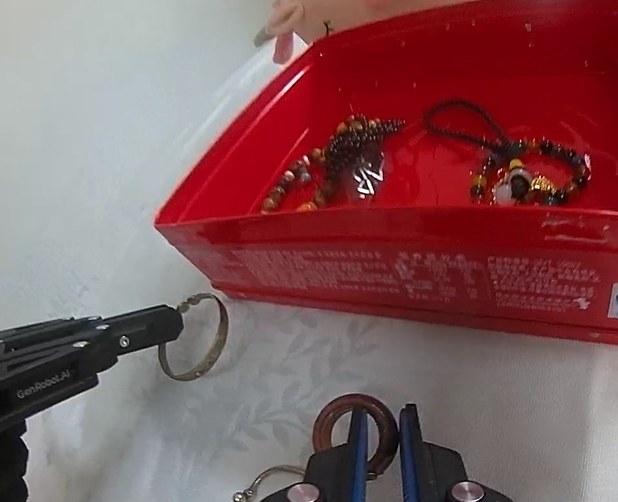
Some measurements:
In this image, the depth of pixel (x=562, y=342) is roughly 0.122 metres.
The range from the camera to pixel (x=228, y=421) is 0.181 metres.
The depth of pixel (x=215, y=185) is 0.246 metres.
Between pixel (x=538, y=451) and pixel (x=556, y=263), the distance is 0.064 metres.
